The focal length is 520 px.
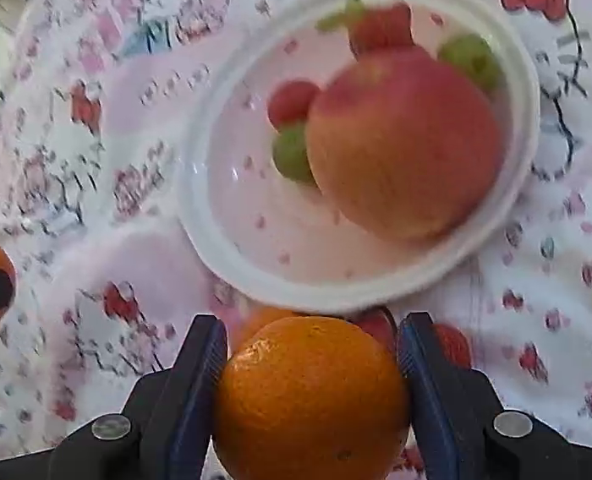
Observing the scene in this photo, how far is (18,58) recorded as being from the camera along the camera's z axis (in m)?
0.44

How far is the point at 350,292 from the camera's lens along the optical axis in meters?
0.22

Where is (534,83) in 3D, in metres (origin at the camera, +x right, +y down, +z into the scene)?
(0.109, -0.070, 0.213)

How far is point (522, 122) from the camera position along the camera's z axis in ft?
0.70

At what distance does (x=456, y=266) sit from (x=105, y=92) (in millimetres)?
286

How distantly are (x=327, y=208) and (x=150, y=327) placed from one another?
121mm

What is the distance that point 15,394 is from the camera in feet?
1.00

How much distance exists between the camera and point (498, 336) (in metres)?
0.20

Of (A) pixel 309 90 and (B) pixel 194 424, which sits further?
(A) pixel 309 90

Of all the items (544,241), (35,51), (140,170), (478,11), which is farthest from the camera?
(35,51)

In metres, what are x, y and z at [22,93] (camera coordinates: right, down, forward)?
(-0.259, -0.133, 0.429)

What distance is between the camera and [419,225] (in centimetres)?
20.9

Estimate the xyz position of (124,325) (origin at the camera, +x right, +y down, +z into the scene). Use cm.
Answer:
(-10.0, 5.1, 29.2)

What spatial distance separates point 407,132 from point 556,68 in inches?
4.01

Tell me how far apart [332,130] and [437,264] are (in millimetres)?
69

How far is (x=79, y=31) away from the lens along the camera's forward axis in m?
0.41

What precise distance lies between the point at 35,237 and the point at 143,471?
0.33 metres

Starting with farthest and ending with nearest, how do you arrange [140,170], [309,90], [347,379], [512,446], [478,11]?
[140,170] > [309,90] > [478,11] > [347,379] > [512,446]

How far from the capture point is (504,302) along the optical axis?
200 mm

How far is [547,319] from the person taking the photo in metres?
0.19

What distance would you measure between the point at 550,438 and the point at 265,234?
21.7cm

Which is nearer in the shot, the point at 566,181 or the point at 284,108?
the point at 566,181

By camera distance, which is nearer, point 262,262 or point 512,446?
point 512,446
